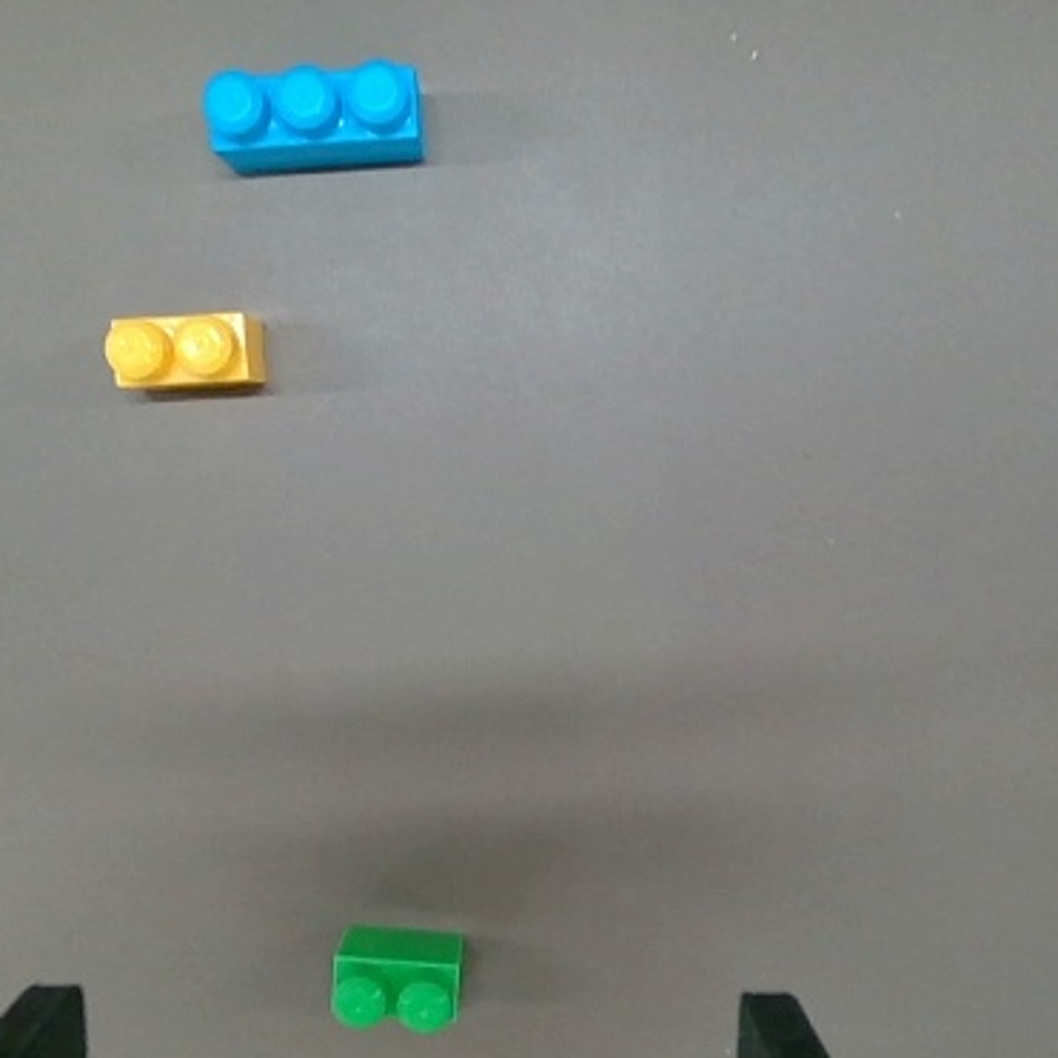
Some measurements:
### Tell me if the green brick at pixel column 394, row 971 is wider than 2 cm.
Yes

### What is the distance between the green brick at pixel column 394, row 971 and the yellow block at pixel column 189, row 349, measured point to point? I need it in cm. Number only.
31.4

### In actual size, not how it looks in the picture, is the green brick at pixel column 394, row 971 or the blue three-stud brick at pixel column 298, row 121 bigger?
blue three-stud brick

